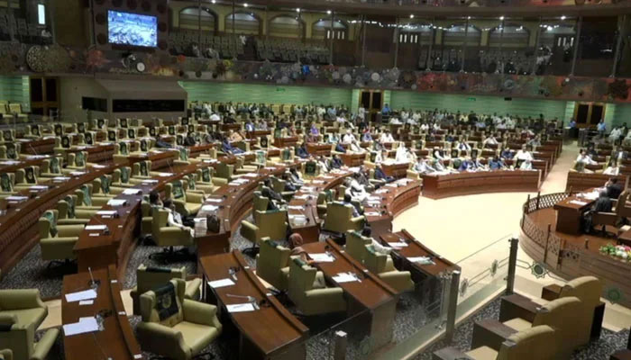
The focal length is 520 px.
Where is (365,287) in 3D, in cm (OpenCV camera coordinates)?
(63, 136, 663)

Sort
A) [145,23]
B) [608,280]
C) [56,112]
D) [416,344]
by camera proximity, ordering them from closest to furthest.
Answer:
[416,344] → [608,280] → [56,112] → [145,23]

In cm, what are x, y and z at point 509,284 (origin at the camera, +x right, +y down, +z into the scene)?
(282, 153, 761)

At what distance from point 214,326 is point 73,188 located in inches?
256

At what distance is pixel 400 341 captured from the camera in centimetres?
564

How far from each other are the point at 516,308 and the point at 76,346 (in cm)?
492

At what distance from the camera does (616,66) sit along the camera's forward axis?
2636cm

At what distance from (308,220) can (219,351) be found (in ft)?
14.1

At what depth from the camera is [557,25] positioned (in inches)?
1153

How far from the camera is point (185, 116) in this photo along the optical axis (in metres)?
24.4

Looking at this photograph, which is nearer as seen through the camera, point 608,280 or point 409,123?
point 608,280

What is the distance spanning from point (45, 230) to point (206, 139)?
10372 mm

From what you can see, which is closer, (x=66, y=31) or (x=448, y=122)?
(x=66, y=31)

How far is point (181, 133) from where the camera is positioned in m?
18.7

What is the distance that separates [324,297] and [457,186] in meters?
11.3

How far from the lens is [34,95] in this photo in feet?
75.8

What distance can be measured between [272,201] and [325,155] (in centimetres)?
898

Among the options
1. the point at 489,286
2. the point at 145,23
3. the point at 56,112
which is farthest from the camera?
the point at 145,23

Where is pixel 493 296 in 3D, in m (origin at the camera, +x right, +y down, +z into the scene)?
(2.53, 1.66, 7.44)

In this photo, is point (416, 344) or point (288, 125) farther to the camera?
point (288, 125)

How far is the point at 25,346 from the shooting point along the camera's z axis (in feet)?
16.0

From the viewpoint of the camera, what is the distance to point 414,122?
28531mm

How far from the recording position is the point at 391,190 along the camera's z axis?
1389 centimetres
